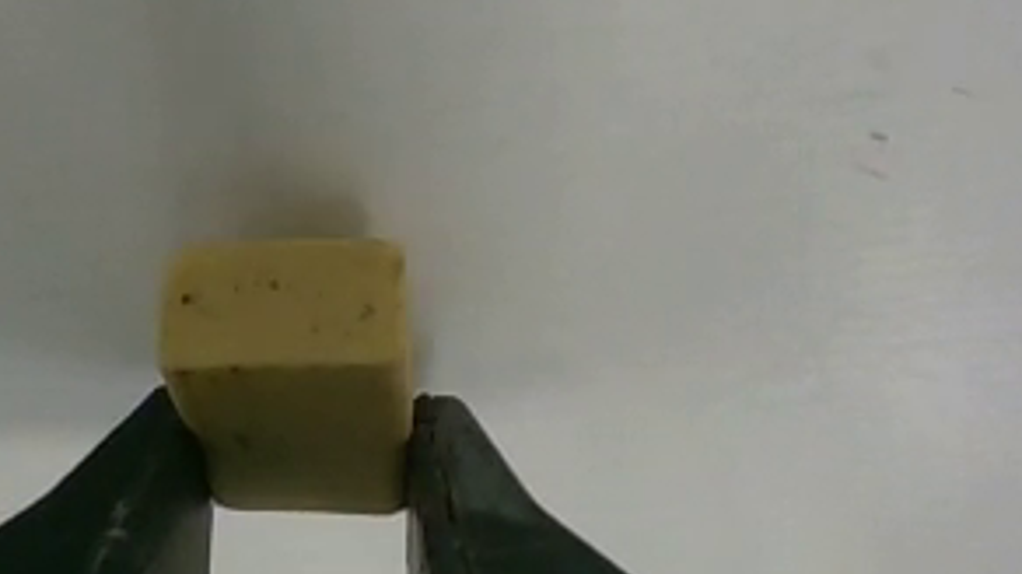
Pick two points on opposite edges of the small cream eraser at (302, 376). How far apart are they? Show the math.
True size ≈ 2.2 cm
Edges: (166, 376), (411, 376)
Size in pixels = 411 - 166 = 245 px
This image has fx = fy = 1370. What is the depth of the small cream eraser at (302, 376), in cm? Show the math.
Distance = focal length * true size / size in pixels = 1370 * 2.2 / 245 = 12.3 cm
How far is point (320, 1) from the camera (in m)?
0.110
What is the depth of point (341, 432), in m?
0.131
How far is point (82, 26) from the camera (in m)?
0.113
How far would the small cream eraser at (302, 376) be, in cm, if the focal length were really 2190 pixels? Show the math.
Distance = focal length * true size / size in pixels = 2190 * 2.2 / 245 = 19.7 cm
